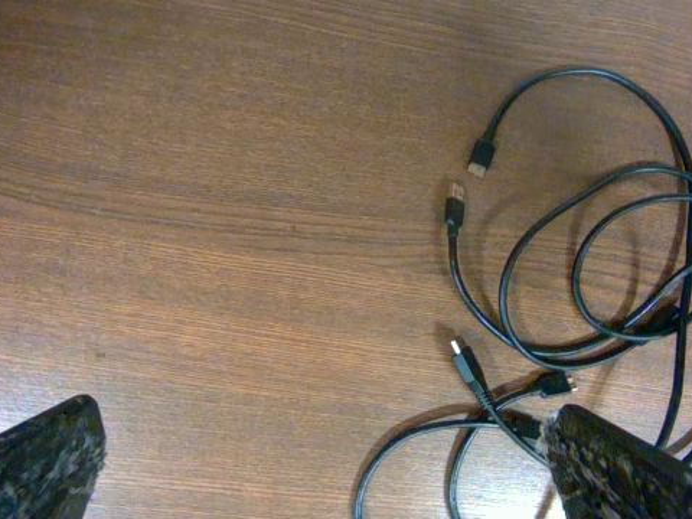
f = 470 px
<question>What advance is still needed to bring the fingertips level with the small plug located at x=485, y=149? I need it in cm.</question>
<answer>I'd say 28.3 cm.</answer>
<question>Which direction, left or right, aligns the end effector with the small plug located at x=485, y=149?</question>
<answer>Going by the photo, right.</answer>
